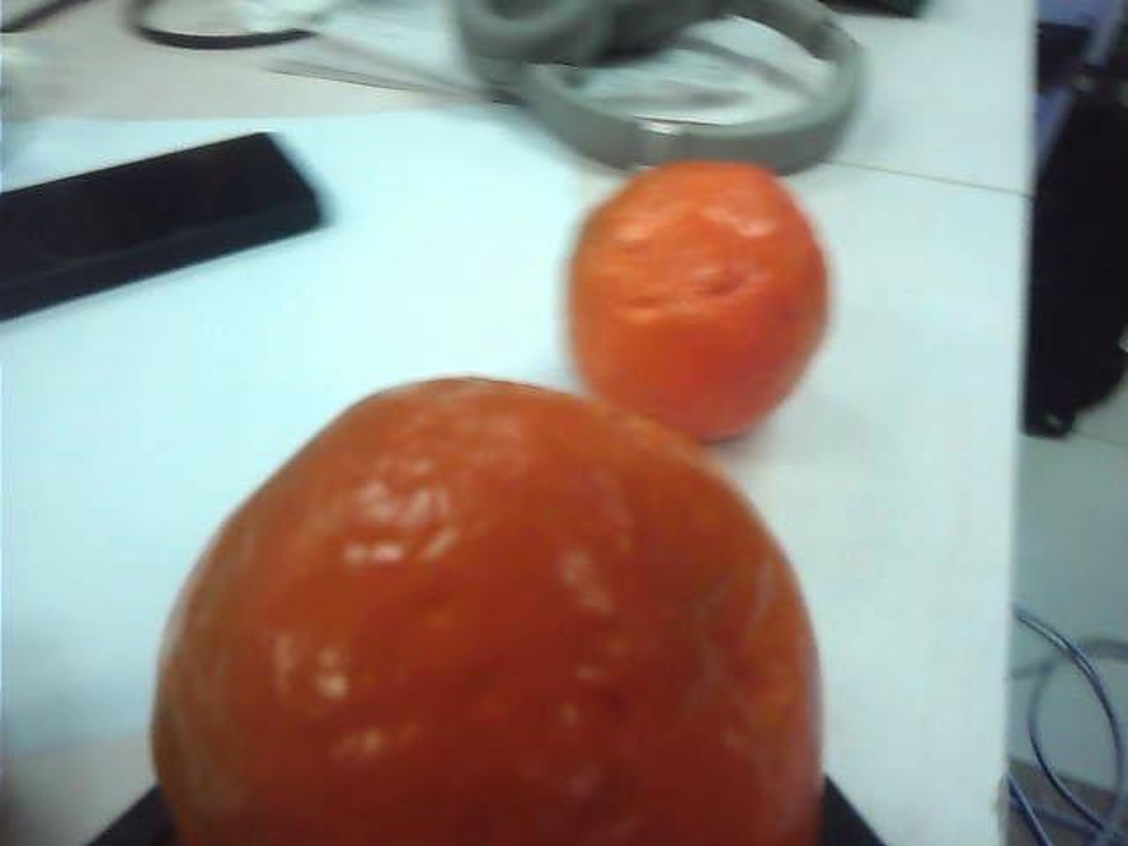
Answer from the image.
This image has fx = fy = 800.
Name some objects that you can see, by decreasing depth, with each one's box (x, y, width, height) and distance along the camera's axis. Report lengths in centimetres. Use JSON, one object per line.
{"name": "black cable", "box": [125, 0, 187, 49], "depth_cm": 47.6}
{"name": "gray headphones", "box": [456, 0, 408, 173], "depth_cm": 37.8}
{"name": "black smartphone", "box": [0, 134, 321, 185], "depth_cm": 30.2}

